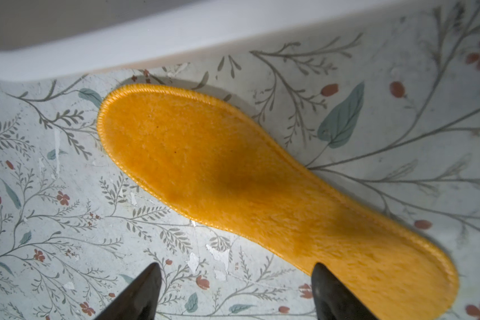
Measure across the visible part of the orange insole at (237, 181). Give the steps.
Real span ≈ 23.7 cm
Edge pixels: (110, 93), (435, 318)
Apparent span = √((435 − 110)² + (318 − 93)²) = 395 px
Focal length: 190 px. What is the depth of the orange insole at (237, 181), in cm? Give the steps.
Depth = focal length × real span ÷ apparent span = 190 × 23.7 ÷ 395 = 11.4 cm
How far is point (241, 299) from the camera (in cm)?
15.2
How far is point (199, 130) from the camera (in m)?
0.118
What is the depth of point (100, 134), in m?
0.133
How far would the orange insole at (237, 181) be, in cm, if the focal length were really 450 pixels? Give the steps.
Depth = focal length × real span ÷ apparent span = 450 × 23.7 ÷ 395 = 27.0 cm
